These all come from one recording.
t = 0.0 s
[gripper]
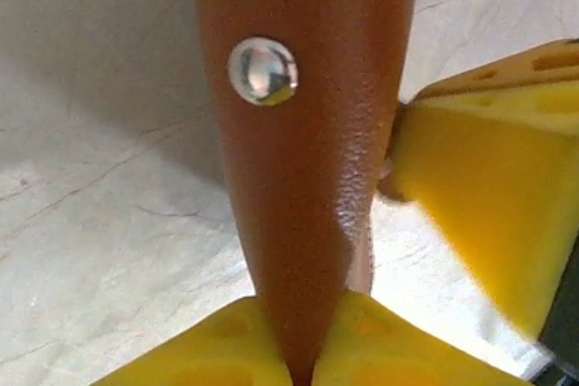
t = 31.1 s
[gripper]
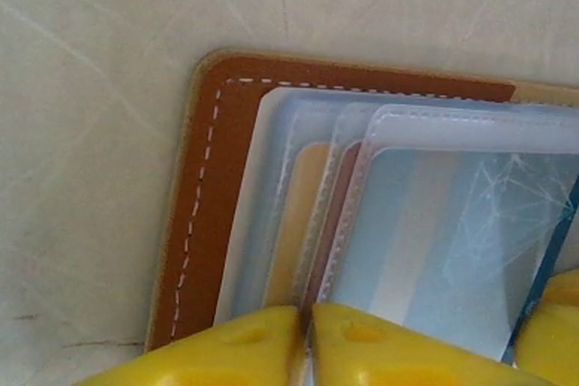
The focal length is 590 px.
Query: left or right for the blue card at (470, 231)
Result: Right.
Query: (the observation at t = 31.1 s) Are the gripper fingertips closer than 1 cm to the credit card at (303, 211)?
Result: No.
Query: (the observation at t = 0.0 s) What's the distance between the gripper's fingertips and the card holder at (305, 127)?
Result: 4.7 cm.
